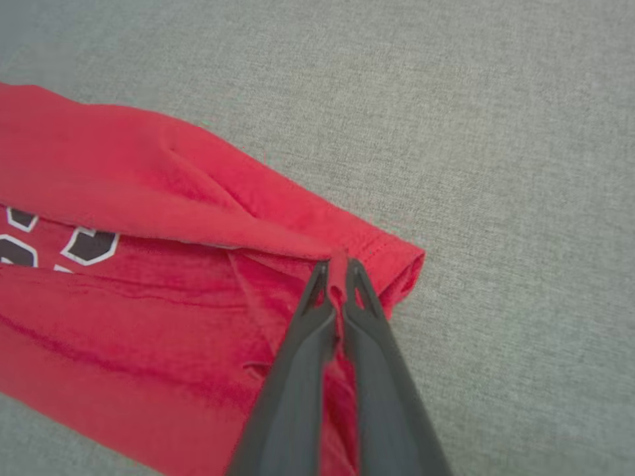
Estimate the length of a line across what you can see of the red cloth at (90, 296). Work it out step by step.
Physical size ≈ 15.1 cm
Edges: (33, 407), (181, 121)
Size in pixels = √((181 - 33)² + (407 - 121)²) = 322 px
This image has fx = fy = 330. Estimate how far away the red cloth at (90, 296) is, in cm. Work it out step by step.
Depth = focal length × physical size / size in pixels = 330 × 15.1 / 322 = 15.5 cm
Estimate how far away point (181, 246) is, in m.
0.153
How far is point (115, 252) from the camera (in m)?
0.159
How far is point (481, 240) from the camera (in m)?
0.144
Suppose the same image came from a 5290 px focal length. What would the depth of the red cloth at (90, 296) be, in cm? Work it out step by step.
Depth = focal length × physical size / size in pixels = 5290 × 15.1 / 322 = 248.1 cm
